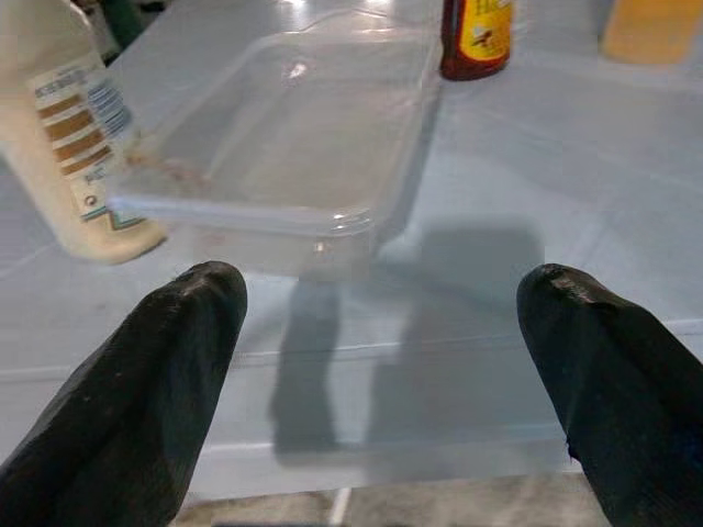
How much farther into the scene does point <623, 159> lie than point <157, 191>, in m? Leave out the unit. 0.057
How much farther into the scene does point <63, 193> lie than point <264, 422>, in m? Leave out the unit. 0.029
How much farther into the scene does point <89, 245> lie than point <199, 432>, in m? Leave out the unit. 0.124
